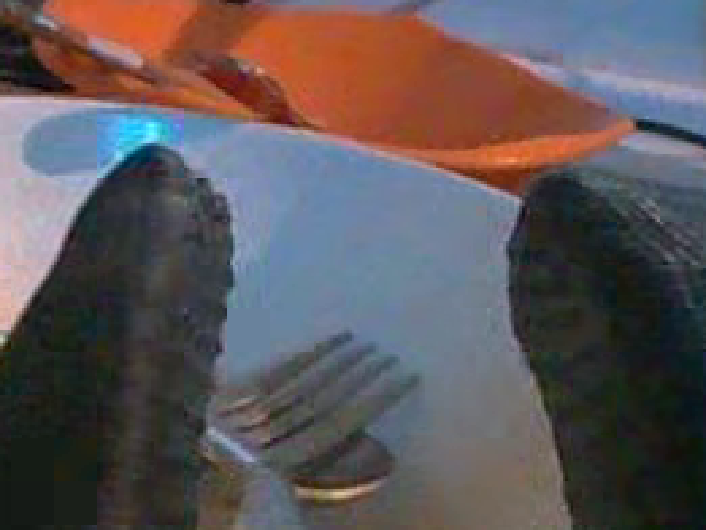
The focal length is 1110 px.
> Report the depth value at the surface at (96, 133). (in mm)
233 mm.
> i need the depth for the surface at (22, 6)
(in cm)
29.6 cm.
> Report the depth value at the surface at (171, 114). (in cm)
24.3 cm.
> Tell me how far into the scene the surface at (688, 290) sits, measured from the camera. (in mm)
79 mm.
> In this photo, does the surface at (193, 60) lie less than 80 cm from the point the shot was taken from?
Yep.
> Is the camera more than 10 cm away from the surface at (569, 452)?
Nope.
